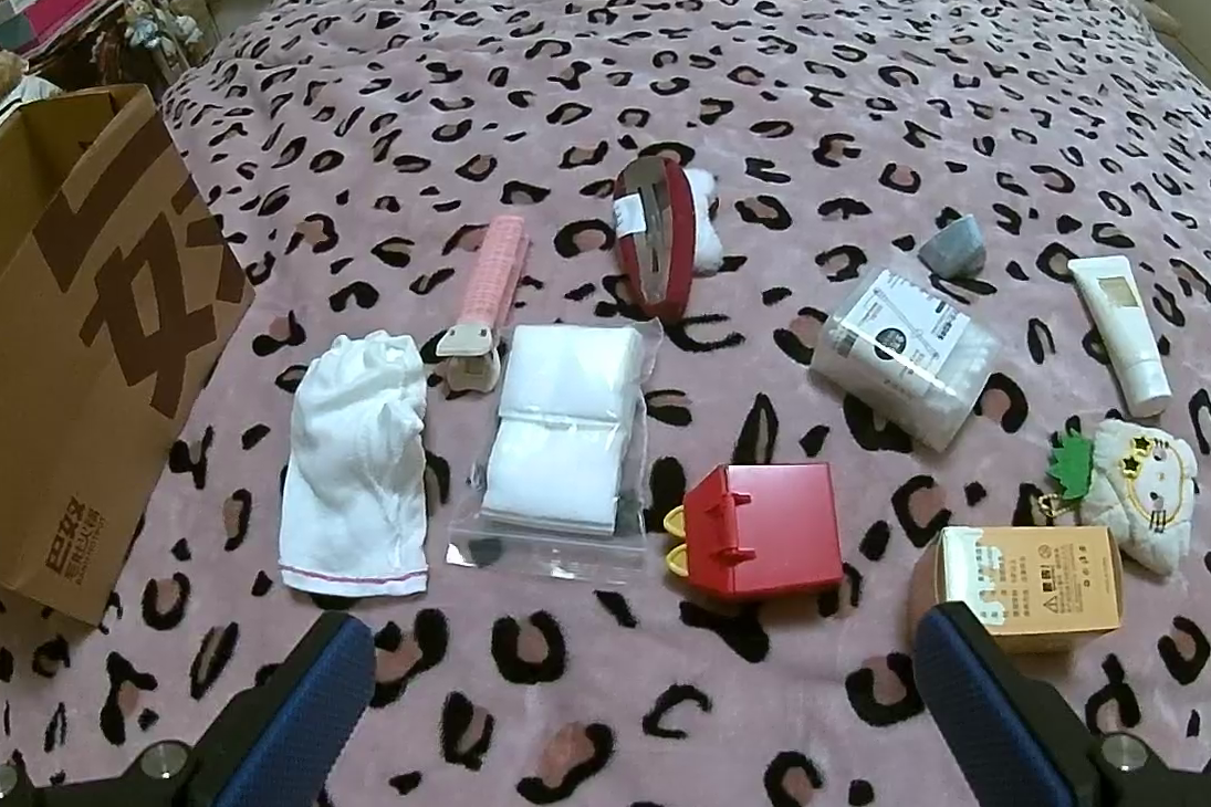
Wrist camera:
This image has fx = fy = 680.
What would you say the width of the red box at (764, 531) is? 6 cm
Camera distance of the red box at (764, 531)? About 26 cm.
